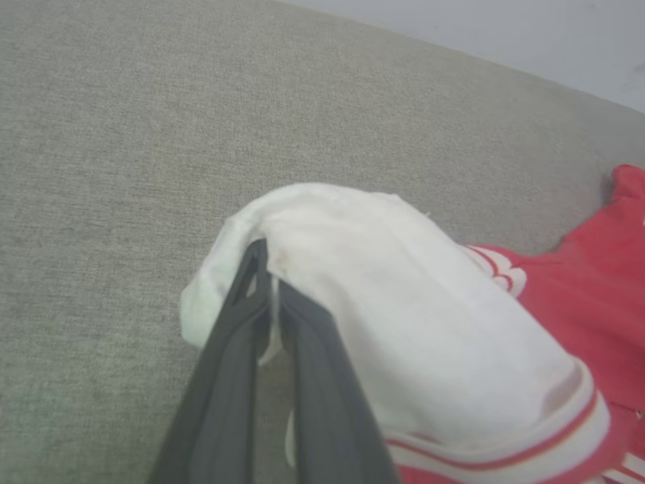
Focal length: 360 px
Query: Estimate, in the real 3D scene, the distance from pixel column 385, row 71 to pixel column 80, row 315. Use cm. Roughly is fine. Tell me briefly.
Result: Just about 29 cm.
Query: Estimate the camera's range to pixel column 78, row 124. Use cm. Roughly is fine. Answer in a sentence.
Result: It's roughly 17 cm from the lens.
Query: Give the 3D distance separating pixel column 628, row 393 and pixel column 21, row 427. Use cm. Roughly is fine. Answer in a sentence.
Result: My estimate is 29 cm.
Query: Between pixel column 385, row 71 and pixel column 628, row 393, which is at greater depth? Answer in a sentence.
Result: The farther one is pixel column 385, row 71.
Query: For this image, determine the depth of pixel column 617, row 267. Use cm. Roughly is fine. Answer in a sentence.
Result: Pixel column 617, row 267 sits about 26 cm away.
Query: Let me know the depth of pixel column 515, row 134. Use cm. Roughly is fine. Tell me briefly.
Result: About 31 cm from the camera.
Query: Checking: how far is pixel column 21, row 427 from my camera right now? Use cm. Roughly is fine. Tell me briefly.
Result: 11 cm from the camera.
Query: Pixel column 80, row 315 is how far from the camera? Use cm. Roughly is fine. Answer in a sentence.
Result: It's roughly 13 cm from the lens.
